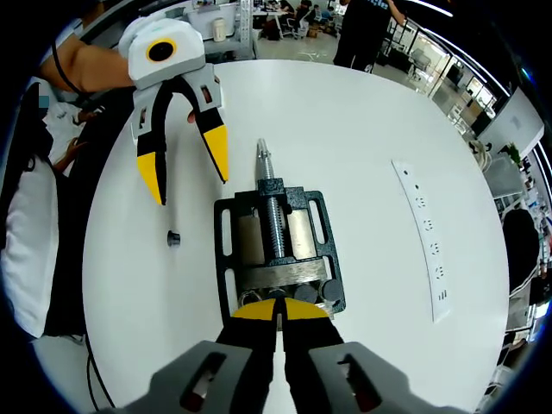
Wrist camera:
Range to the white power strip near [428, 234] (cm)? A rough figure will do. about 23 cm
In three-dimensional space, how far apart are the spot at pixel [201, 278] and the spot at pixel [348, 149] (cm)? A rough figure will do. about 29 cm
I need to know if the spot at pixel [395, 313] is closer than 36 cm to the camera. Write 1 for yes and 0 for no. 1
